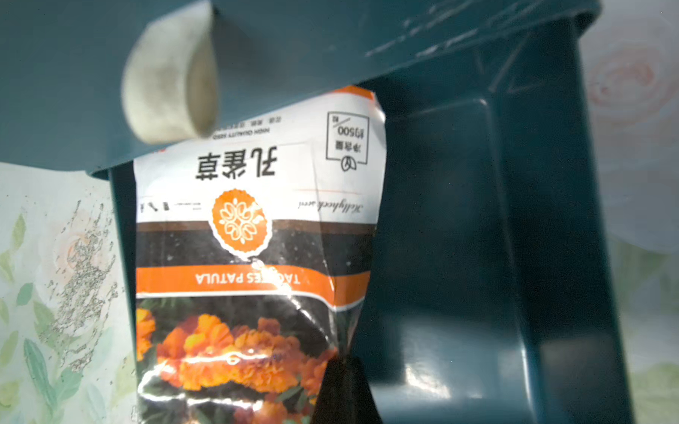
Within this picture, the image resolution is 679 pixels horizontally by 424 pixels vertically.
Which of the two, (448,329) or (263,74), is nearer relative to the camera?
(263,74)

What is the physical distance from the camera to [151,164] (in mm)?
101

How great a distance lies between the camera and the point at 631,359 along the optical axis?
0.393 feet

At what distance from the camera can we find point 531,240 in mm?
120

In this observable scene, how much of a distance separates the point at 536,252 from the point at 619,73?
95 mm

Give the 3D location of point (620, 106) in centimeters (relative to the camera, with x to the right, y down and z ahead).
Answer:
(13.8, -4.9, 12.8)

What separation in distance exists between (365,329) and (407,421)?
0.174 feet

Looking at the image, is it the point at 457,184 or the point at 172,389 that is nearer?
the point at 172,389

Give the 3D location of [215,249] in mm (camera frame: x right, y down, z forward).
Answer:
(-46, 13, 93)

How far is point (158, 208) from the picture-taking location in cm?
9.7

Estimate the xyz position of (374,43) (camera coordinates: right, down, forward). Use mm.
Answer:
(8, -37, 62)

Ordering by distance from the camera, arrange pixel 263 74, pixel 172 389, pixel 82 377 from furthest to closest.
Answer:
pixel 82 377, pixel 172 389, pixel 263 74

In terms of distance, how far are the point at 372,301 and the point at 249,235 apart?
8.9 cm

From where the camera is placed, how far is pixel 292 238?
8.8 centimetres

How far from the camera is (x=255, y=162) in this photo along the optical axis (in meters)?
0.092

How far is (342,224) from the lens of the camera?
0.289 feet

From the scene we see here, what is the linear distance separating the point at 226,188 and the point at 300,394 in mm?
73

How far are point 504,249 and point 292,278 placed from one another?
114mm

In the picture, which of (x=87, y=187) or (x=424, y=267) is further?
(x=87, y=187)

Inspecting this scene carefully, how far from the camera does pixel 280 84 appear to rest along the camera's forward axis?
0.231 feet

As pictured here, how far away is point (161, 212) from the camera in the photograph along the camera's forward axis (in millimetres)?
96

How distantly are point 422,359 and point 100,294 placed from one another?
0.253 meters

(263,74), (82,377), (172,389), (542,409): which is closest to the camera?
(263,74)
